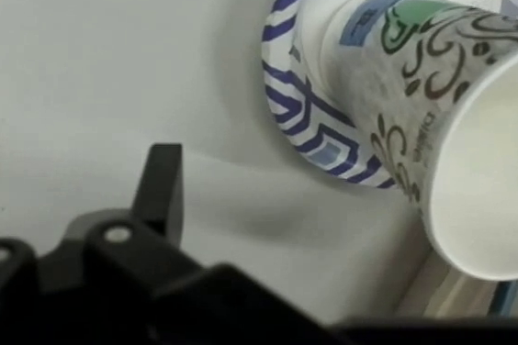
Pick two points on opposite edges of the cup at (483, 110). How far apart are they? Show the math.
Physical size ≈ 8.2 cm
Edges: (450, 263), (505, 16)
Apparent size = sqrt((505 - 450)^2 + (263 - 16)^2) = 253 px
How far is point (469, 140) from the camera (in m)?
0.234
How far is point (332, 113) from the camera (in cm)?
30.4
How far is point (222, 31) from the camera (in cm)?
29.2
